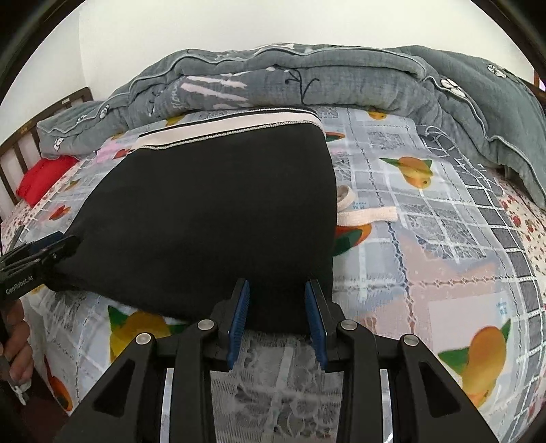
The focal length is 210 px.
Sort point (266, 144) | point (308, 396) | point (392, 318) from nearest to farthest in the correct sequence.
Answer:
1. point (308, 396)
2. point (392, 318)
3. point (266, 144)

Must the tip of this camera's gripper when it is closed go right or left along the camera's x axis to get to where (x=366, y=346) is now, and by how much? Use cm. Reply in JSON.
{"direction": "right", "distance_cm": 3.1}

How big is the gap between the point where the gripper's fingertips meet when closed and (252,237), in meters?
0.037

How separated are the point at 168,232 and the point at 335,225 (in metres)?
0.117

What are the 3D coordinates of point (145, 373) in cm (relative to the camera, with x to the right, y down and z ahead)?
(-4.3, 4.6, 4.7)

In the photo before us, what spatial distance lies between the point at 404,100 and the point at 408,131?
0.071 meters

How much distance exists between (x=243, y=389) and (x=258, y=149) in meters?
0.187

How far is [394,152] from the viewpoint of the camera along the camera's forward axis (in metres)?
0.278

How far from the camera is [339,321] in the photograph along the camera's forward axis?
0.081m

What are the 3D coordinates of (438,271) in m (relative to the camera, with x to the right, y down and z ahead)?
(0.121, 0.029, 0.123)

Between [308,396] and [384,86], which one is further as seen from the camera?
[384,86]

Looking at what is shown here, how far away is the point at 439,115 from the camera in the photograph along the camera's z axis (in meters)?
0.293

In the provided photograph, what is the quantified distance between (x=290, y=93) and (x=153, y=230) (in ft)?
1.247

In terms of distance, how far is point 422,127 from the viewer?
0.317 metres

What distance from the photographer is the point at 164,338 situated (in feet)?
0.229

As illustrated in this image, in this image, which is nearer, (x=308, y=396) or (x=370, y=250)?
(x=308, y=396)

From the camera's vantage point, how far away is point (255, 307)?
11.4cm

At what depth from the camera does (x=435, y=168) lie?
0.229m

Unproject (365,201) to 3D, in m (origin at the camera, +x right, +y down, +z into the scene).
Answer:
(0.088, -0.031, 0.196)

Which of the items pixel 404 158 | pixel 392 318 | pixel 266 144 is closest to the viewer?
pixel 392 318

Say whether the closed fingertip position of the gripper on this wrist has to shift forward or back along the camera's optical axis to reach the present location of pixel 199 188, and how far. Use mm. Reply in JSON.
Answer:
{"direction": "forward", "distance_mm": 38}

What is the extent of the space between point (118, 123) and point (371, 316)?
0.814m

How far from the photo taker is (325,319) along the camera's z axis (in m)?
0.082

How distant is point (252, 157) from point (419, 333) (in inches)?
7.35

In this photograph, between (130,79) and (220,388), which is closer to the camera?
(220,388)

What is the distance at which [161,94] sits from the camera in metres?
0.424

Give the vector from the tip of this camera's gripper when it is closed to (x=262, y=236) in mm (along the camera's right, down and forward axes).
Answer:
(-10, -34, 3)
